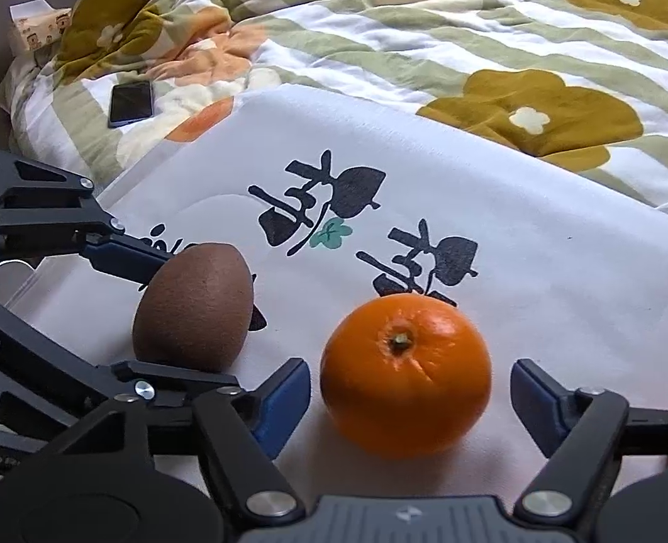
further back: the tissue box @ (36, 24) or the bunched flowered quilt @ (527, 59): the tissue box
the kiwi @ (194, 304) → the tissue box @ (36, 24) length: 1.012 m
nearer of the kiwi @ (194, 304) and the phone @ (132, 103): the kiwi
